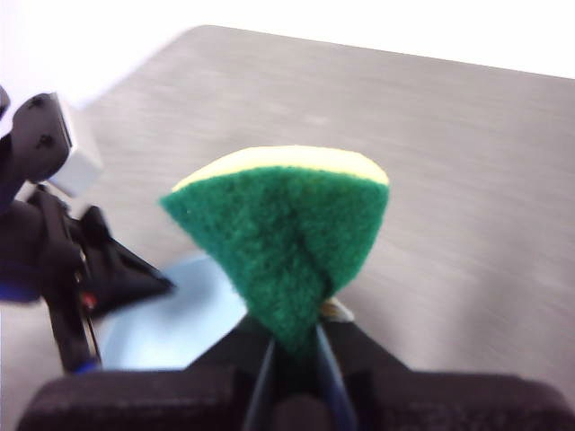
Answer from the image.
Query: What is the distance between the camera and the plate near (167, 322)?
A. 82 centimeters
B. 41 centimeters
C. 162 centimeters
D. 321 centimeters
Result: B
Query: Let me know the depth of the point at (420, 342).
A. 37 centimeters
B. 109 centimeters
C. 64 centimeters
Result: A
Query: Let me know the depth of the point at (287, 291).
A. 10 centimeters
B. 17 centimeters
Result: A
Query: The point at (310, 197) — depth?
A. 5 centimeters
B. 9 centimeters
Result: B
Query: Depth check: is the point at (167, 367) in front of the point at (362, 370) from the camera's point of view?
A. Yes
B. No
Result: B
Query: What's the distance to the sponge near (283, 233) from the camera position?
A. 41 centimeters
B. 9 centimeters
C. 20 centimeters
Result: B
Query: Depth reading at the point at (89, 173)?
A. 15 centimeters
B. 25 centimeters
C. 42 centimeters
D. 72 centimeters
Result: B
